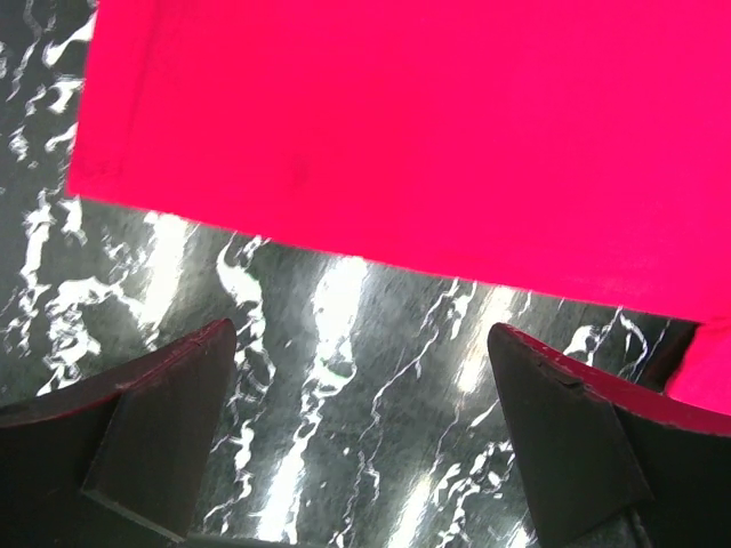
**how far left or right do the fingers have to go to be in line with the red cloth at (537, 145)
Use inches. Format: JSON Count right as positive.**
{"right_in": 4}

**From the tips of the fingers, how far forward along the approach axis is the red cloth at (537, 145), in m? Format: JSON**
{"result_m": 0.13}

